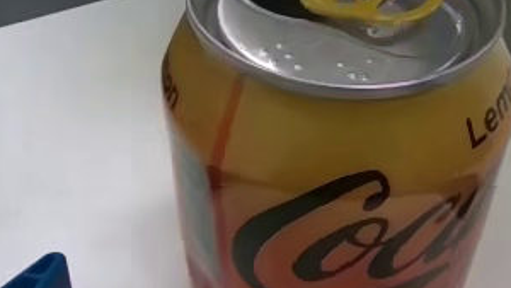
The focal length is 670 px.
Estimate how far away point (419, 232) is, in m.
0.111
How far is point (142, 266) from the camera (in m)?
0.215
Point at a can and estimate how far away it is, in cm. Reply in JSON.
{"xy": [338, 135], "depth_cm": 9.9}
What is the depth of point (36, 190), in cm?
23.8
